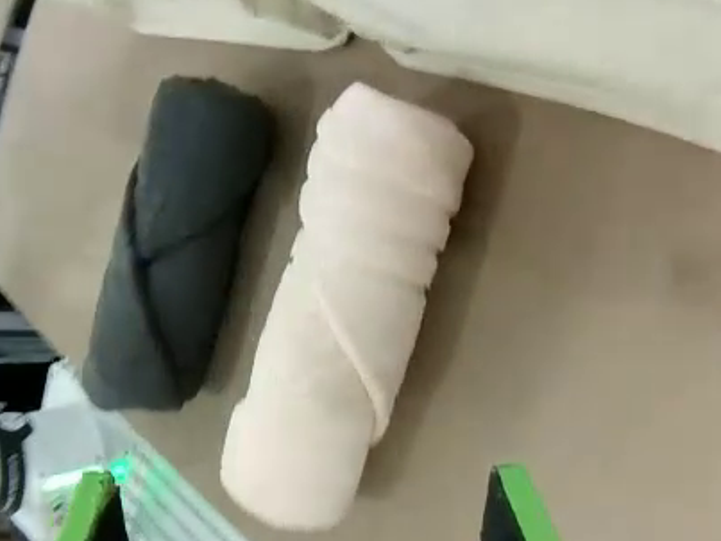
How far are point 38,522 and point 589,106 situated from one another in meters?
0.757

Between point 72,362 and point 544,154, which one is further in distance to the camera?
point 72,362

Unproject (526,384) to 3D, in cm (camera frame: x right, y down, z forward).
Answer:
(8.0, 5.3, 29.9)

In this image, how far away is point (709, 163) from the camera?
0.836 ft

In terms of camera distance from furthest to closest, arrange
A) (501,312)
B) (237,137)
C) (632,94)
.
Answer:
(237,137), (501,312), (632,94)

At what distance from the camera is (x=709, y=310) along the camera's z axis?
25.0cm

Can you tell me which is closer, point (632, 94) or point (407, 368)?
point (632, 94)

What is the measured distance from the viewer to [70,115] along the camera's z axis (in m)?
0.612

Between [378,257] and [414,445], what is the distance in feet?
0.353

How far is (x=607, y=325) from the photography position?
27.8cm

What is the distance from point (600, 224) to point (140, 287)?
264 mm

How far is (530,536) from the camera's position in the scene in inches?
4.22

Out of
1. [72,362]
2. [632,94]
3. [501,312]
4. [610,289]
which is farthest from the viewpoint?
[72,362]

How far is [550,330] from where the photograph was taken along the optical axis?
0.294 m

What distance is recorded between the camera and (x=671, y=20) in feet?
0.550

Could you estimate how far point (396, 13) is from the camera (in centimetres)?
26.1

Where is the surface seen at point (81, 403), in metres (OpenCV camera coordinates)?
(-0.369, 0.173, 0.785)

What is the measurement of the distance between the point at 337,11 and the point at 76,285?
39.9 centimetres

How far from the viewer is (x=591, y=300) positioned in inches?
11.19

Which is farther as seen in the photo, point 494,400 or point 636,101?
point 494,400

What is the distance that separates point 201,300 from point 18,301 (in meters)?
0.379

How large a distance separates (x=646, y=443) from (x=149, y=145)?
1.050ft

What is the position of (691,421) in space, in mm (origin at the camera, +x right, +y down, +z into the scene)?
(144, 62, 249)
